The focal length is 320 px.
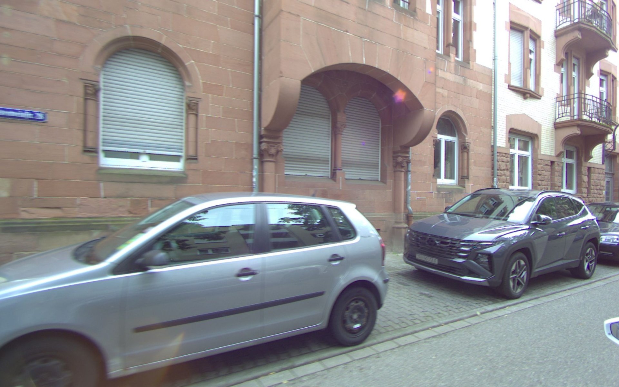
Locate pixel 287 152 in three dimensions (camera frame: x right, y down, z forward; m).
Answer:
(-0.54, -0.92, 6.99)

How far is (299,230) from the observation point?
3.95 metres

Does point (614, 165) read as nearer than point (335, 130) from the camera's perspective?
No

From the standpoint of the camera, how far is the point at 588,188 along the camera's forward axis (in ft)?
47.6

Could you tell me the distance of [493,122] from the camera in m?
10.5

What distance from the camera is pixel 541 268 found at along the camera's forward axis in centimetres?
605

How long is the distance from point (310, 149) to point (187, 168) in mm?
2747

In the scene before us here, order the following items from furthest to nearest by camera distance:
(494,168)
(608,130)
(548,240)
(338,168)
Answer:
(608,130), (494,168), (338,168), (548,240)

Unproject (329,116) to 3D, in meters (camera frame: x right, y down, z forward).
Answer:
(0.42, -1.81, 7.56)

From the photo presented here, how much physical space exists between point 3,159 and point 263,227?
4.26 m

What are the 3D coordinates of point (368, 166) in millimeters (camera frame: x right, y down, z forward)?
(1444, -721, 8184)

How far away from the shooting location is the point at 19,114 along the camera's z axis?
4511 millimetres

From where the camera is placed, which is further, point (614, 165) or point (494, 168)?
point (614, 165)

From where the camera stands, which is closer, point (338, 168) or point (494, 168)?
point (338, 168)

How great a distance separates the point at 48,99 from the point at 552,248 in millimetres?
8412

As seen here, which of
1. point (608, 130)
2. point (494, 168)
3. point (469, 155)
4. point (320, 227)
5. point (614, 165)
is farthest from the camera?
point (614, 165)

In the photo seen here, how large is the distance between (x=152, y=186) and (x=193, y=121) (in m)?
1.33

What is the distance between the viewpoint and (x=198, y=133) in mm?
5733

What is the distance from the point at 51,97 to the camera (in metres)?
4.70

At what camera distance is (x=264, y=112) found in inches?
232

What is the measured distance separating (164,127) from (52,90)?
159cm

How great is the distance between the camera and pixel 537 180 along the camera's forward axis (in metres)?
12.2

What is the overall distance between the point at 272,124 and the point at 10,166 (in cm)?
402
